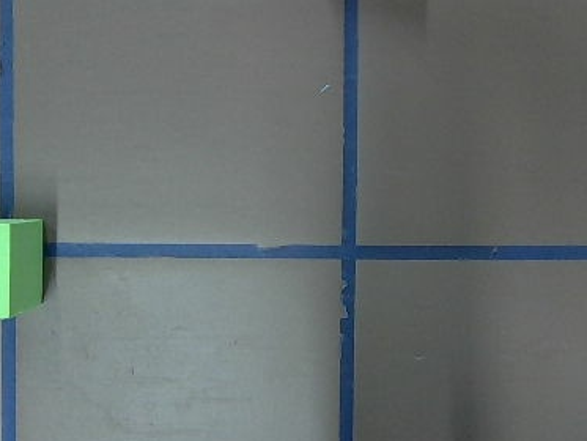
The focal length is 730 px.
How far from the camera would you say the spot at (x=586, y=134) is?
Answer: 51 cm.
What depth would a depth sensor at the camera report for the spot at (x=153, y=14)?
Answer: 51 cm.
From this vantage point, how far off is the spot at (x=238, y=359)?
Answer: 52 cm.
